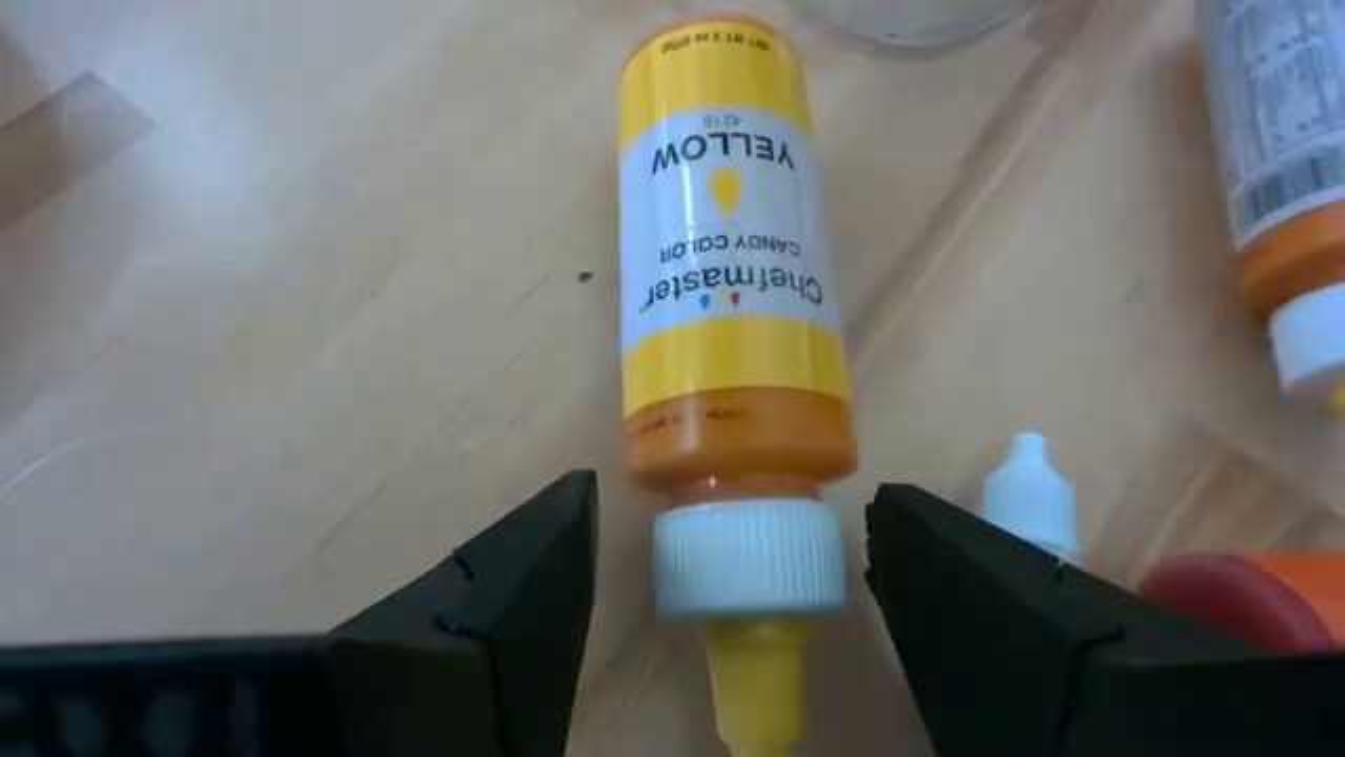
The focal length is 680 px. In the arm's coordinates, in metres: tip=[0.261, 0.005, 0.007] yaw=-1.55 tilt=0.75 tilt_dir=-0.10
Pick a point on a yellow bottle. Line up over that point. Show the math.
Yellow bottle: at (730, 274)
Where the gripper would land: (741, 504)
Error right in the image ≈ -0.005 m
Error up in the image ≈ 0.028 m
Image right, in the arm's axes = (cos(yaw), sin(yaw)) = (cos(-1.55), sin(-1.55)) = (0.021, -1.000)
Image up, in the arm's axes = (-sin(yaw), cos(yaw)) = (1.000, 0.021)
Move = error right * image right + error up * image up = -0.005 * (0.021, -1.000) + 0.028 * (1.000, 0.021) = (0.028, 0.006) m
Goal = tip + move = (0.261, 0.005) + (0.028, 0.006) = (0.289, 0.011) m
Length of the move = sqrt(0.028^2 + 0.006^2) = 0.029 m
Lined up before the move (within 0.02 m)? 0.029 >= 0.02, so no
